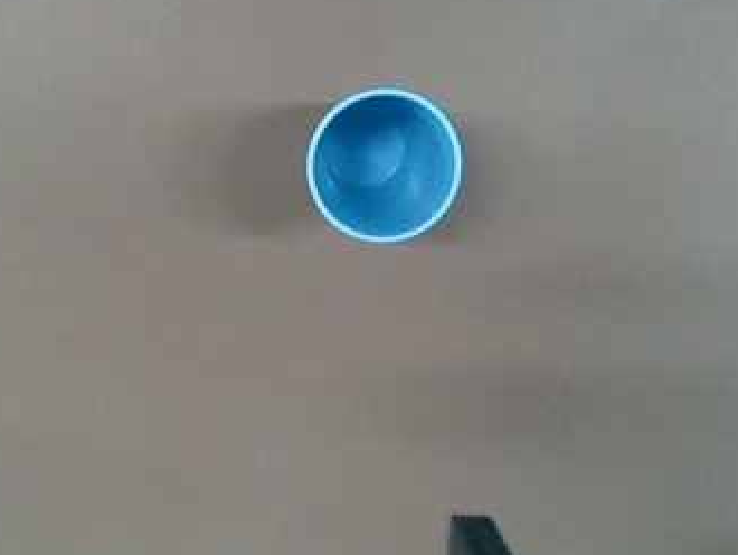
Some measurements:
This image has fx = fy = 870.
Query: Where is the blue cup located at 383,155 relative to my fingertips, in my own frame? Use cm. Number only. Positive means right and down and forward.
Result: (9.2, -5.6, 38.4)
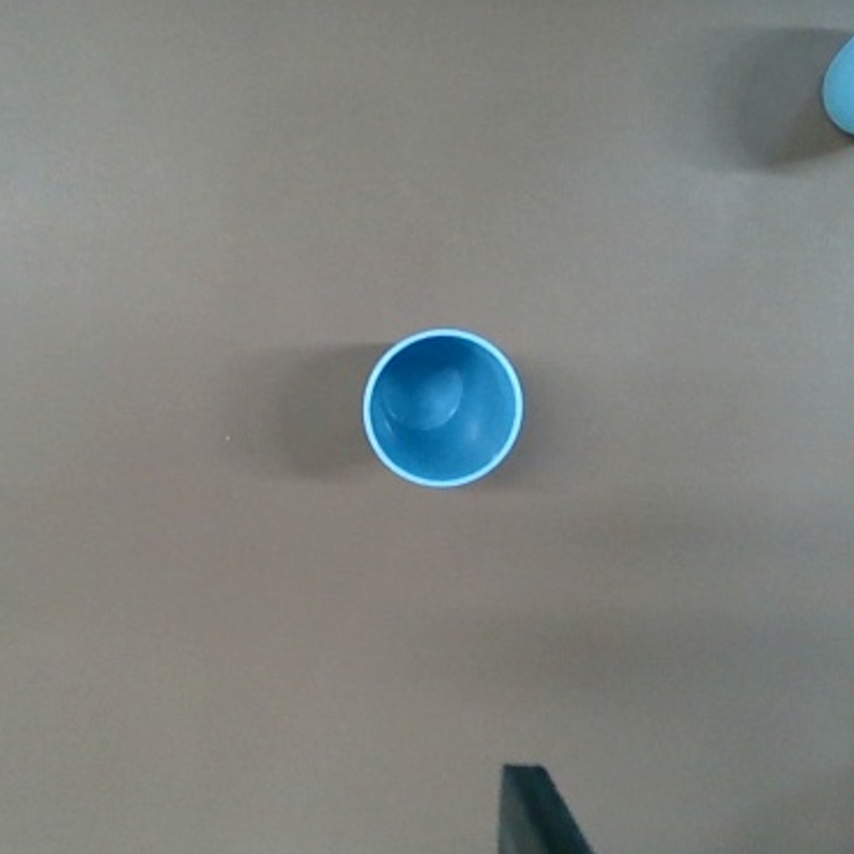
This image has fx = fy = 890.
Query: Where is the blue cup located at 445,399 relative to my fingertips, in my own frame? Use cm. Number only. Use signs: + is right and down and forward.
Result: (10.0, -5.3, 38.6)
